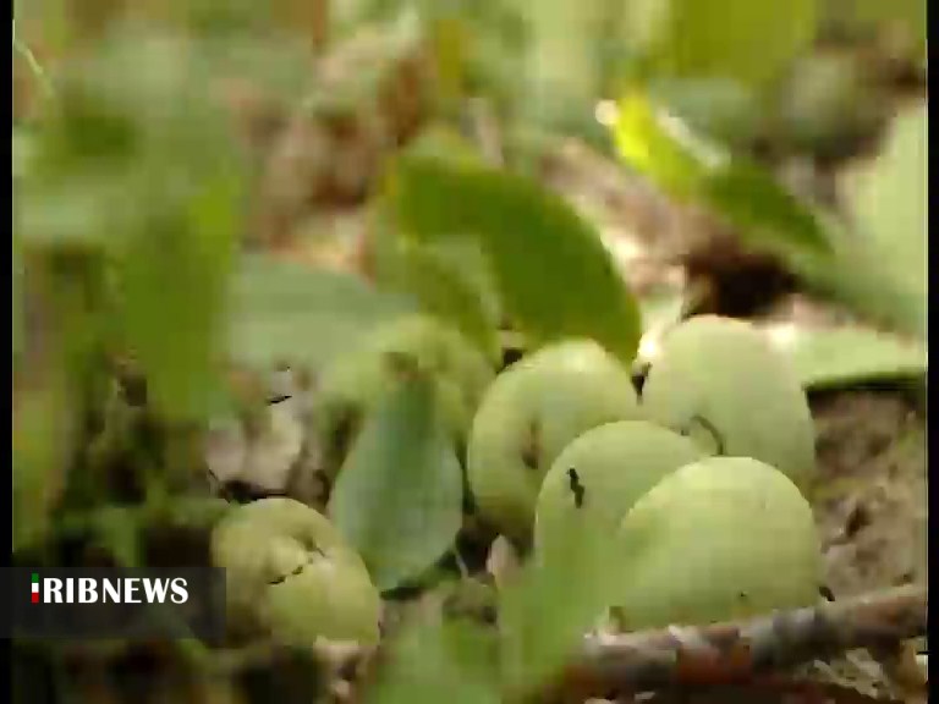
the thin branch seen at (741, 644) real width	0.009 m
